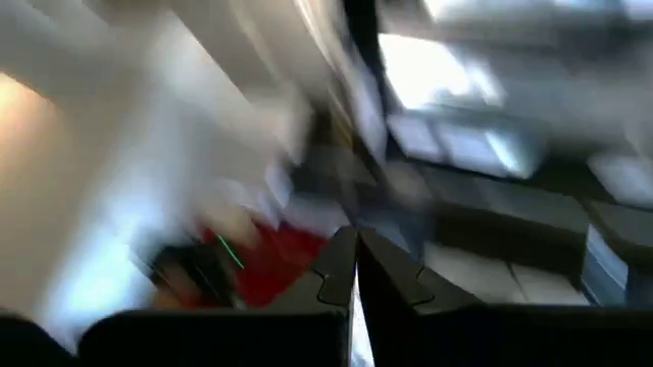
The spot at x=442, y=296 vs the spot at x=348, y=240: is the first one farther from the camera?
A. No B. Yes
A.
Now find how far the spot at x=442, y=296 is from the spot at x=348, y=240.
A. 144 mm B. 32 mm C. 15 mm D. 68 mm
B.
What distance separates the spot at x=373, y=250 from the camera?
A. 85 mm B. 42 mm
A.
